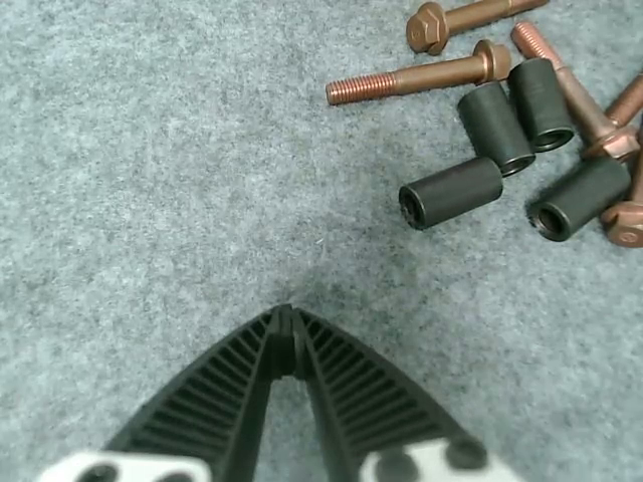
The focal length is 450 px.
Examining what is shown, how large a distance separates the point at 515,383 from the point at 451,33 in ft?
0.474

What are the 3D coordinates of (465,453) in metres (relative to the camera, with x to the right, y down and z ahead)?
(0.024, 0.034, 0.073)

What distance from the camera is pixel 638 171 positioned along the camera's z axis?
179mm

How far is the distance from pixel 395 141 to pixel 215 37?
0.091 m

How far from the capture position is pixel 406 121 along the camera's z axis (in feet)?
0.625

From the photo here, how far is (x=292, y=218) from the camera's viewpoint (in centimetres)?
17.4

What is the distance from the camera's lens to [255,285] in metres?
0.165

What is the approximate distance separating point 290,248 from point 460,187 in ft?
0.216

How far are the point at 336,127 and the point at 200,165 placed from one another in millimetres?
57

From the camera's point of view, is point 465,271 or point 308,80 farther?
point 308,80

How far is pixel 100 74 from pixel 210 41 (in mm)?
48

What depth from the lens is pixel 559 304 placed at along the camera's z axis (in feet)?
0.556

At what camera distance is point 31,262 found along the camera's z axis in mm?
163

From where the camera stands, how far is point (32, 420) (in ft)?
0.480

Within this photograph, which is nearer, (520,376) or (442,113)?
(520,376)

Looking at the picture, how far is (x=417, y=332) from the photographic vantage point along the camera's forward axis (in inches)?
6.41

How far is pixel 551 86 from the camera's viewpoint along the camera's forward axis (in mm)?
180

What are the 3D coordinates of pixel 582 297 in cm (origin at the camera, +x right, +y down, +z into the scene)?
(9.9, 2.1, 17.1)

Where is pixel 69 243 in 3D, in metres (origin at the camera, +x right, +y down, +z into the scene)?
(-0.091, 0.001, 0.166)

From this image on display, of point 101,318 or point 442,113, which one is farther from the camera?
point 442,113

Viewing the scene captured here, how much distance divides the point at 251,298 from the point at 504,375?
3.68 inches
